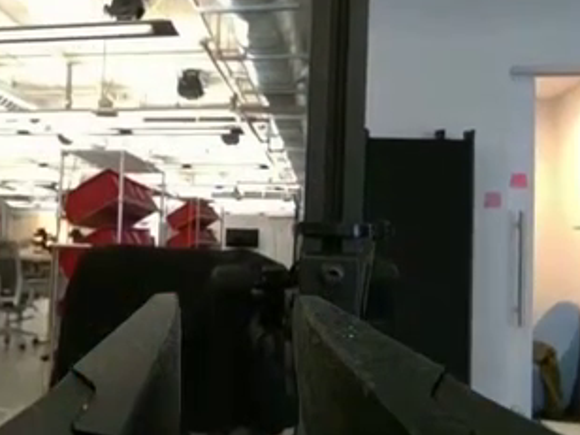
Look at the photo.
In this image, the depth of the surface at (341, 334) is roughly nine centimetres.
In this image, the depth of the surface at (164, 123) is roughly four hundred ninety-five centimetres.
In this image, the depth of the surface at (424, 219) is roughly three hundred twenty-five centimetres.
In this image, the depth of the surface at (520, 85) is roughly three hundred sixty-four centimetres.
In this image, the depth of the surface at (0, 132) is roughly four hundred eighty centimetres.
In this image, the depth of the surface at (112, 142) is roughly four hundred eighty-nine centimetres.
The camera is separated from the surface at (123, 381) by seven centimetres.
